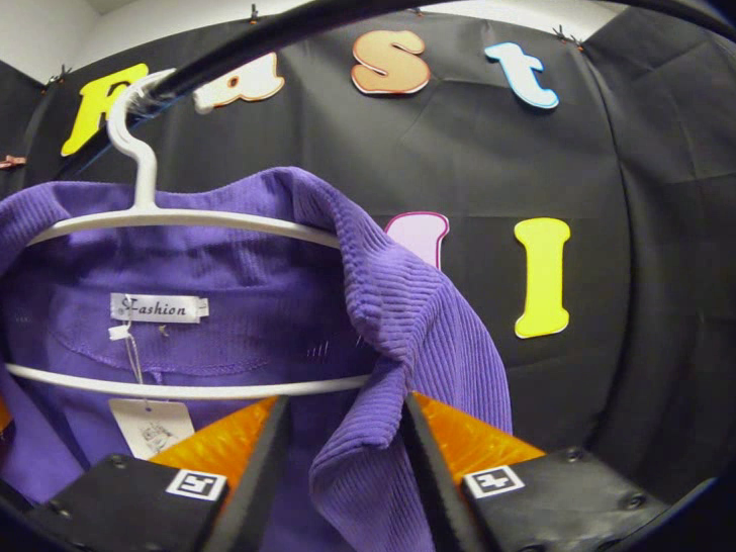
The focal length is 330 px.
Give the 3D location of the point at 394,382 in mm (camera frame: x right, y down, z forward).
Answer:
(12, 50, 126)

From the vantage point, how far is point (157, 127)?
599mm

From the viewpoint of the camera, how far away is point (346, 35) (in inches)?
25.20

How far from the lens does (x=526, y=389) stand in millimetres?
665

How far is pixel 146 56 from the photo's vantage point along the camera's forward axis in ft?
1.875

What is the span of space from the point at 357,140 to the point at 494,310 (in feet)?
1.697

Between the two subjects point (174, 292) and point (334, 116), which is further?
point (334, 116)

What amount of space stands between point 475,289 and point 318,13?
0.644m

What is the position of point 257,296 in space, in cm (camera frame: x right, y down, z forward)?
(-5.9, 1.3, 16.7)

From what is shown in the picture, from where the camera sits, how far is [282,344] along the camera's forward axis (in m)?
0.168

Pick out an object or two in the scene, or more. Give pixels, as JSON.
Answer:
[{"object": "white hanger", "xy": [168, 217]}]

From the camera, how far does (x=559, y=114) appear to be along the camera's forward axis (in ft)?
2.244

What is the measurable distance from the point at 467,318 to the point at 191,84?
0.207 m

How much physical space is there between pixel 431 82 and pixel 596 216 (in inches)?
23.05

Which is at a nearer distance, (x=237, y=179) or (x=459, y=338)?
(x=459, y=338)

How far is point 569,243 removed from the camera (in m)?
0.681

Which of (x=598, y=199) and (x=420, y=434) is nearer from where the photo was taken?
(x=420, y=434)

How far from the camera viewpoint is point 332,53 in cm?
63.9
